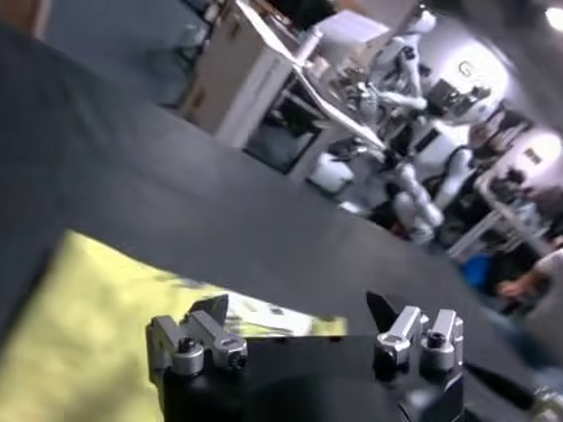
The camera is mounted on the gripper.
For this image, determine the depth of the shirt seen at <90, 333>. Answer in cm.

23.8

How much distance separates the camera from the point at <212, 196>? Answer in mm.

484

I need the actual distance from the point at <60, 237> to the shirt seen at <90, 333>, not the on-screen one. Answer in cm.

10.2

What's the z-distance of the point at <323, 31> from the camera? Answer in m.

2.756

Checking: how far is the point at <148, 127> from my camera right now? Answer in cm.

51.7

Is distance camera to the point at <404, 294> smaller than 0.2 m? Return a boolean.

false

